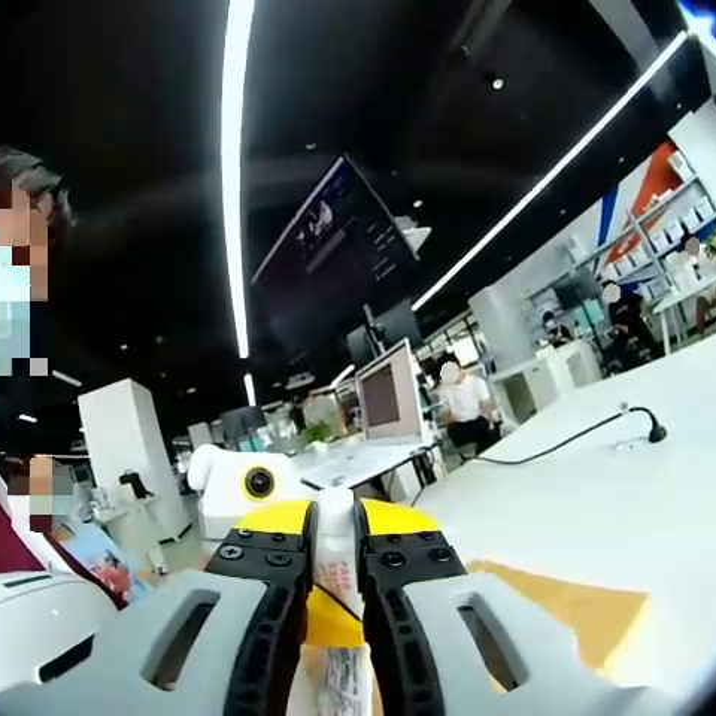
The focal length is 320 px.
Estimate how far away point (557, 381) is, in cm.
319.5
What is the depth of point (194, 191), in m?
2.264
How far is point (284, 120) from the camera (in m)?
2.028
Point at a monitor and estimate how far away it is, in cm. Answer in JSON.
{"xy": [387, 384], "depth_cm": 80.7}
